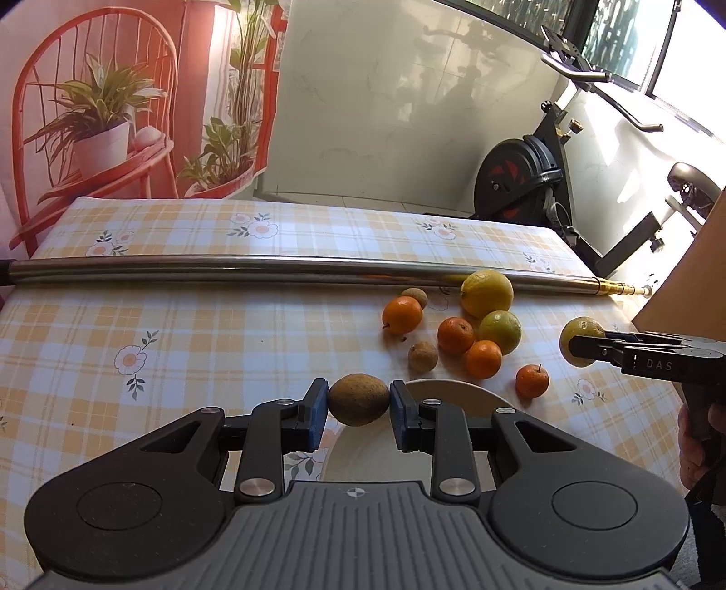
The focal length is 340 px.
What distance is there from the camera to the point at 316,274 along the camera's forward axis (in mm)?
347

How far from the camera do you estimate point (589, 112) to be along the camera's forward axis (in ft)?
3.36

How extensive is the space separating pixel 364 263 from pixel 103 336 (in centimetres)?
27.5

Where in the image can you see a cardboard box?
(689, 277)

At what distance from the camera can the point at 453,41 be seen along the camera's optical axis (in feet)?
3.45

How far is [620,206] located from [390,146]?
3.308 ft

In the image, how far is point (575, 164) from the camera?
1.14m

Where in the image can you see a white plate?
(453, 395)

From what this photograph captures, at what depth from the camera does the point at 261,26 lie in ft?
2.30

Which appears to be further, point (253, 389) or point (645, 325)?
point (645, 325)

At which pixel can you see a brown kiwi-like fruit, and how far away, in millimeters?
(358, 399), 129 millimeters

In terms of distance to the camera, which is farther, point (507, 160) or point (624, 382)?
point (507, 160)

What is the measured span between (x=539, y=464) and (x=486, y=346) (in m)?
0.26

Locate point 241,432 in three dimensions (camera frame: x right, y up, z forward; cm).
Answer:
(-3.3, -3.6, 8.9)

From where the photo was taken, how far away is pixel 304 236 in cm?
42.0

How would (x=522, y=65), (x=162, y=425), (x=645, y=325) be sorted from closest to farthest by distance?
(x=162, y=425), (x=645, y=325), (x=522, y=65)

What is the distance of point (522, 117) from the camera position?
134.5 cm

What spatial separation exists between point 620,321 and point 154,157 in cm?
99.3

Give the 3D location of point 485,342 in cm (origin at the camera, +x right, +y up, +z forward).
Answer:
(12.3, -3.4, 30.9)

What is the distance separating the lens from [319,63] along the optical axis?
104.0 cm
